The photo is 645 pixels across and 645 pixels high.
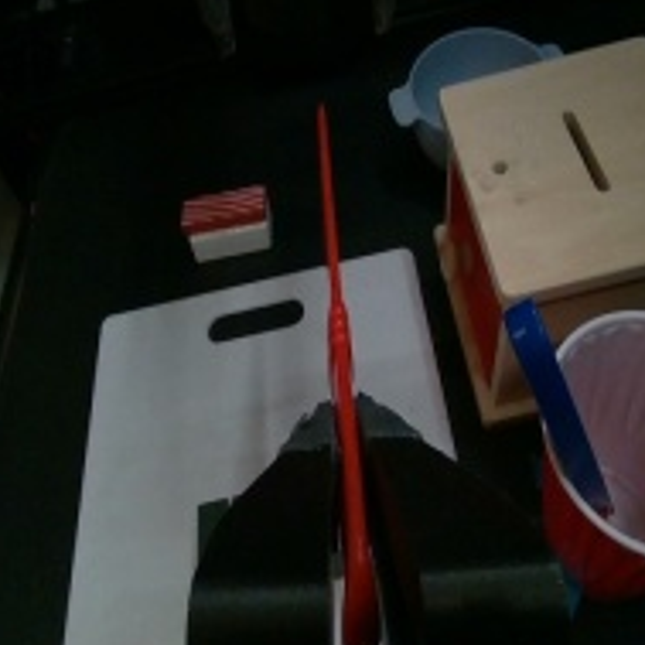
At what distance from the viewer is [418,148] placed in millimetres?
517

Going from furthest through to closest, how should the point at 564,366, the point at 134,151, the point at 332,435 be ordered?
the point at 134,151, the point at 564,366, the point at 332,435

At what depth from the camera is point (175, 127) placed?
0.581 metres

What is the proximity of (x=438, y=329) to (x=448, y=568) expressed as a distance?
350 millimetres

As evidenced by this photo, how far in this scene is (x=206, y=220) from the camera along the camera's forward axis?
45.5 centimetres

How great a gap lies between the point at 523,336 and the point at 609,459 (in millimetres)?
164

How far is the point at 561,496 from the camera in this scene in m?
0.250

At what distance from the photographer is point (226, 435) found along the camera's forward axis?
391 millimetres

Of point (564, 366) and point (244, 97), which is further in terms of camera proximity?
point (244, 97)

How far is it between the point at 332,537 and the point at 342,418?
0.034m

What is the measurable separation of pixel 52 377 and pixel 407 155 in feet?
1.144

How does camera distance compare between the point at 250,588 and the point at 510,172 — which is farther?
the point at 510,172

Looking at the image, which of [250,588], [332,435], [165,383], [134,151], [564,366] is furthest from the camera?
[134,151]

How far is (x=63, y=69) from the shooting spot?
623mm

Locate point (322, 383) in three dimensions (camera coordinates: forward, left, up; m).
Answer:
(0.401, 0.000, -0.035)

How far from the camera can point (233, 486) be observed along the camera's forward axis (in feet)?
1.218

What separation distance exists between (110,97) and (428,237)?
0.380 m

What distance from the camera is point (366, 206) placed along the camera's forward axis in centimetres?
48.8

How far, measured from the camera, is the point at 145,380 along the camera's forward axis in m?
0.425

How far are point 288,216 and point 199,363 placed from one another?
135 mm

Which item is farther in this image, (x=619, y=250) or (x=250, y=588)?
(x=619, y=250)

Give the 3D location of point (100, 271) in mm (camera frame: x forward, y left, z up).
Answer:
(491, 204, 35)

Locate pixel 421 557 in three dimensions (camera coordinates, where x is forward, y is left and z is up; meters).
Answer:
(0.077, -0.015, -0.026)
